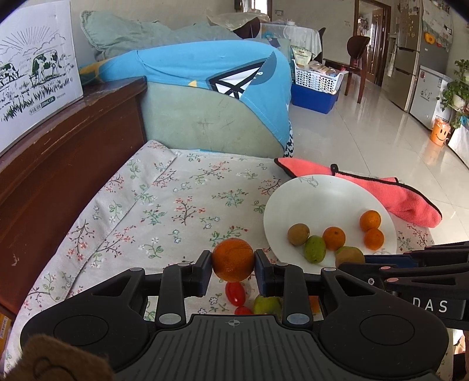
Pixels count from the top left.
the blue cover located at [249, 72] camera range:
34.2cm
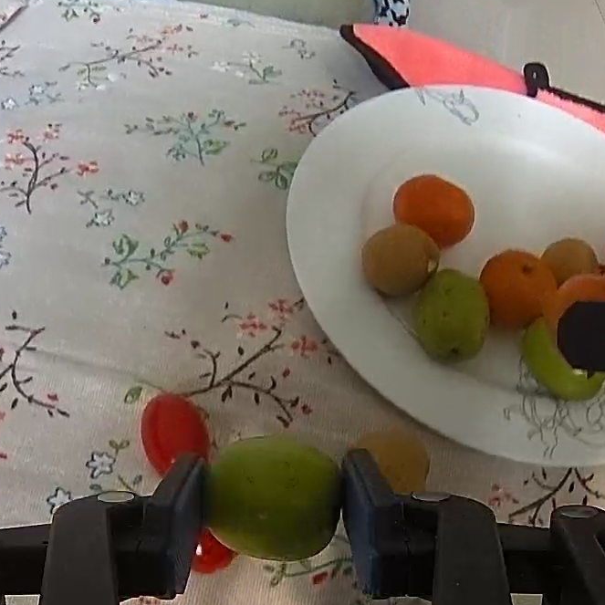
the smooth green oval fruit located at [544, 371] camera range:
23.3cm
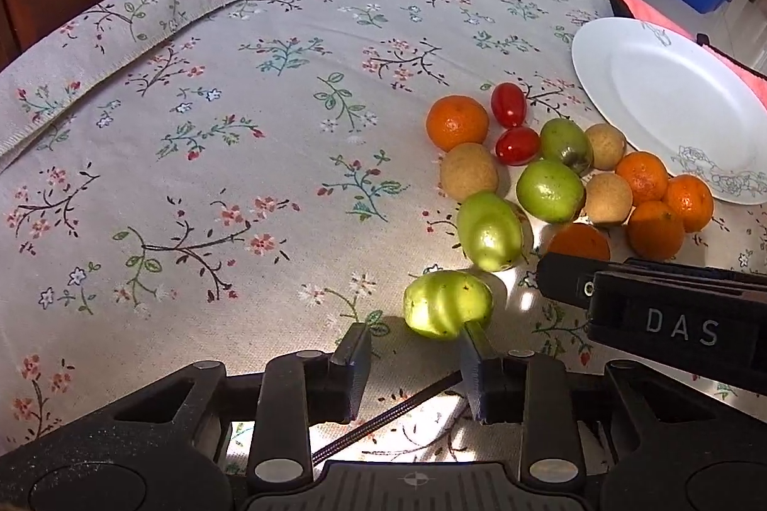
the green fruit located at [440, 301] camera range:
16.3cm
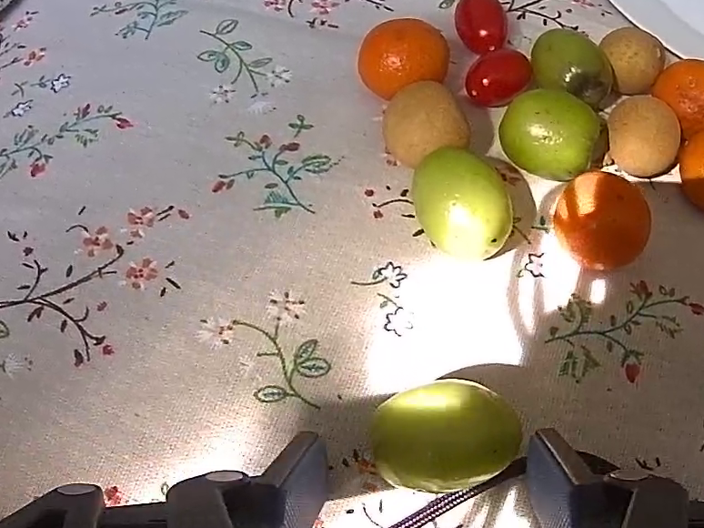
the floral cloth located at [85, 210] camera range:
19.8cm
